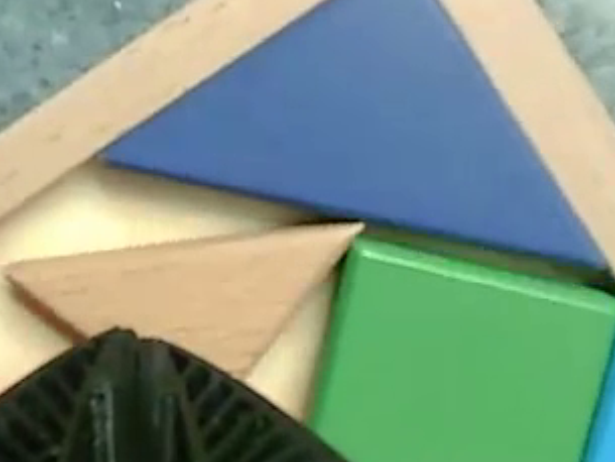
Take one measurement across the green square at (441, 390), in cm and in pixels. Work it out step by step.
Real span: about 3.5 cm
Opposite edges: (323, 361), (588, 427)
Apparent span = sqrt((588 - 323)^2 + (427 - 361)^2) = 273 px
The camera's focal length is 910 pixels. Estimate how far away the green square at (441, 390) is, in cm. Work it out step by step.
Distance = focal length * real span / apparent span = 910 * 3.5 / 273 = 11.7 cm
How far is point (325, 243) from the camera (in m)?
0.12
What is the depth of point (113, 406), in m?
0.11
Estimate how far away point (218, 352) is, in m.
0.12
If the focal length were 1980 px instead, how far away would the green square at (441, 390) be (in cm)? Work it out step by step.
Distance = focal length * real span / apparent span = 1980 * 3.5 / 273 = 25.4 cm
